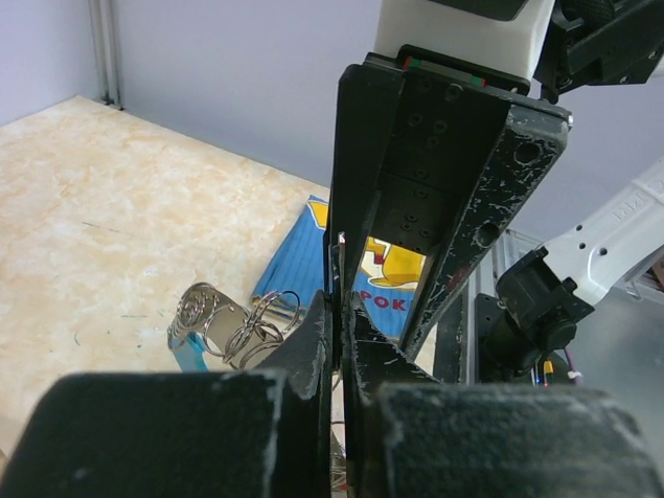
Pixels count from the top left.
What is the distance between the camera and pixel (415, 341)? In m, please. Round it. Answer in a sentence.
It's roughly 0.17 m from the lens.
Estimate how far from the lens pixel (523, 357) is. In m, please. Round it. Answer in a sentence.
I'd say 0.46 m.
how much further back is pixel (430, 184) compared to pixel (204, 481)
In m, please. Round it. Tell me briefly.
About 0.14 m.
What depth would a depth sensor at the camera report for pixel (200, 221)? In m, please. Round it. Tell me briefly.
0.57 m or so.
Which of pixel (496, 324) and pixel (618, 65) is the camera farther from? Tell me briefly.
Pixel (496, 324).
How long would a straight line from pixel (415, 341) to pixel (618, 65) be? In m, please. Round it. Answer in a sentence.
That's roughly 0.18 m.
